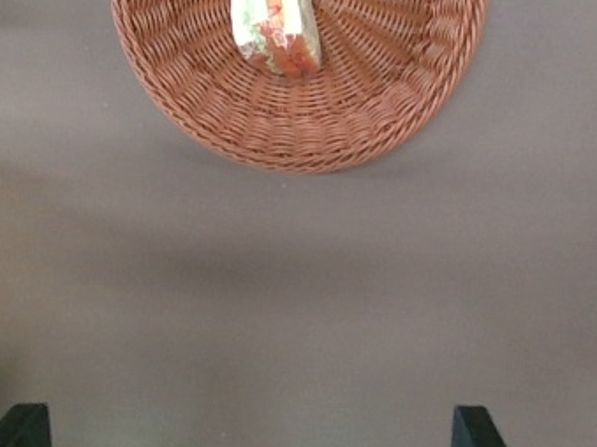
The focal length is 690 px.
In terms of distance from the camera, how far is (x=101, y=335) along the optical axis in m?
0.699

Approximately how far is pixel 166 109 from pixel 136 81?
0.230 feet

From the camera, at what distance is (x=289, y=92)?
1.938 feet

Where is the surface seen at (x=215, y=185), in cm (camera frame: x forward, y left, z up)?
(63.4, 7.7, 3.5)

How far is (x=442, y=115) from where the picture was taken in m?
0.588

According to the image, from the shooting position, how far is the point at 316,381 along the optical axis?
0.688 metres

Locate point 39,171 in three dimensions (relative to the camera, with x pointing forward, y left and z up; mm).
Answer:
(650, 246, 50)

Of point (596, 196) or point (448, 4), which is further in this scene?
point (596, 196)

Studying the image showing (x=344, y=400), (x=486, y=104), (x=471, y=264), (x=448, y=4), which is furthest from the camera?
(x=344, y=400)

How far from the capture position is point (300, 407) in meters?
0.699

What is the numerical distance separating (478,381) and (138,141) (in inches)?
15.61

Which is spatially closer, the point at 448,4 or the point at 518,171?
the point at 448,4

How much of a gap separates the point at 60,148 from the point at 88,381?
0.811ft

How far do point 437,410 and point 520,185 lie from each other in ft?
0.791

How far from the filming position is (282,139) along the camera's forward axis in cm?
58.2

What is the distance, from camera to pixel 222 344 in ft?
2.251

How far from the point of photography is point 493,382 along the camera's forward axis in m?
0.665

